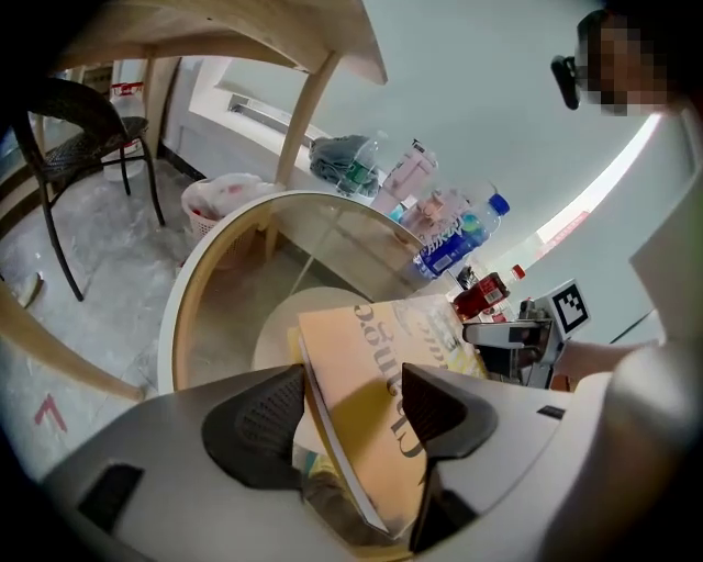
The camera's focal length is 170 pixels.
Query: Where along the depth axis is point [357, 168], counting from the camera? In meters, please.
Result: 0.436 meters
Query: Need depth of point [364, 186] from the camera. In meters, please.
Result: 0.600 meters
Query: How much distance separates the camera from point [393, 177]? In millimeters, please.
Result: 432 millimeters
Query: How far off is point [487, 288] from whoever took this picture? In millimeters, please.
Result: 292 millimeters
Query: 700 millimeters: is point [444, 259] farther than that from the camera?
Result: No
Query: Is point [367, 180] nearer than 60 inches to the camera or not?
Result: Yes
